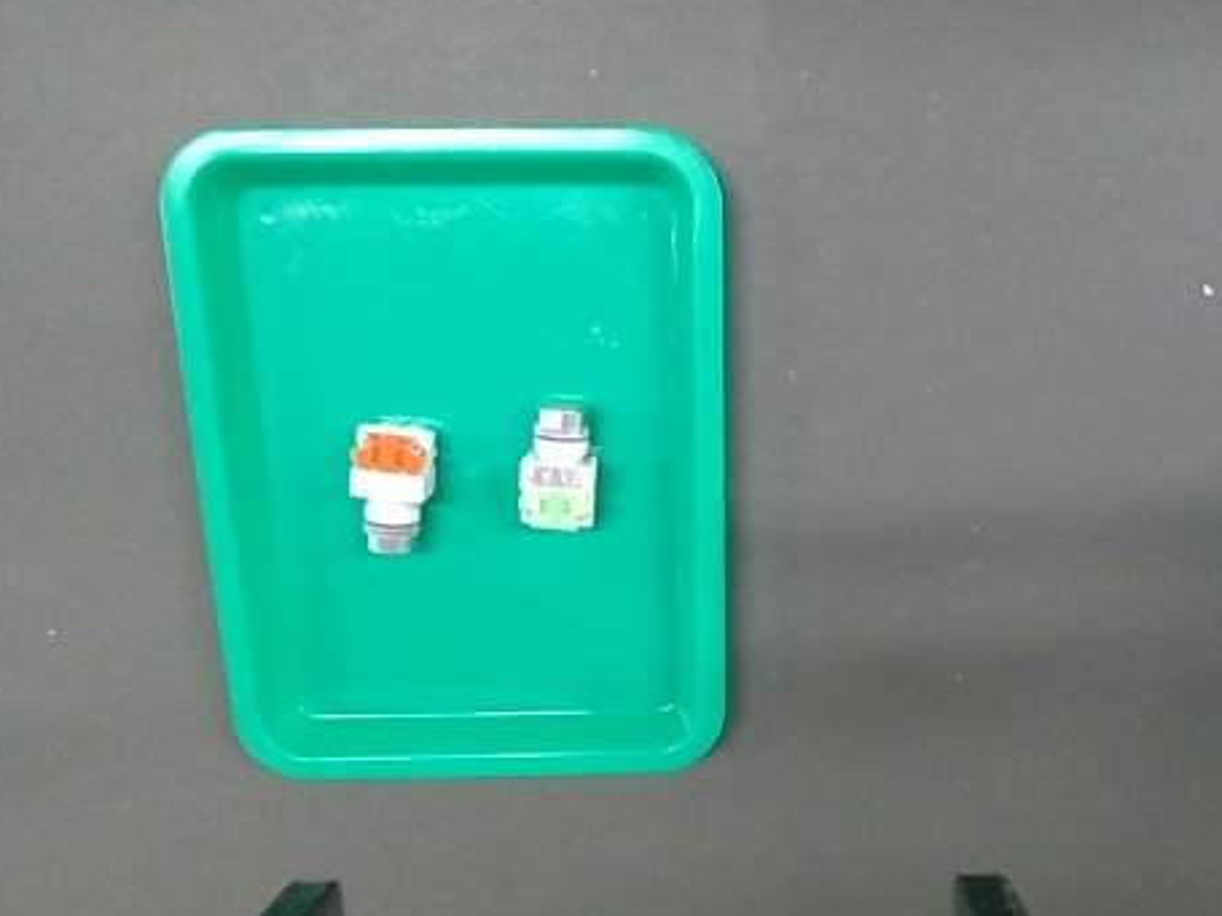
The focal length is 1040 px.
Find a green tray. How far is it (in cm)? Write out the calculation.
Position in the image: (452, 280)
Edge pixels: (440, 130), (447, 775)
Size in the image = sqrt((447 - 440)**2 + (775 - 130)**2) = 645 px
Actual size ~ 33.2 cm
Depth = focal length * actual size / size in the image = 1040 * 33.2 / 645 = 53.5 cm
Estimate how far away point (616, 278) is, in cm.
52.6
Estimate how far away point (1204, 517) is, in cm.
57.6
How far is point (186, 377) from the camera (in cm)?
50.7
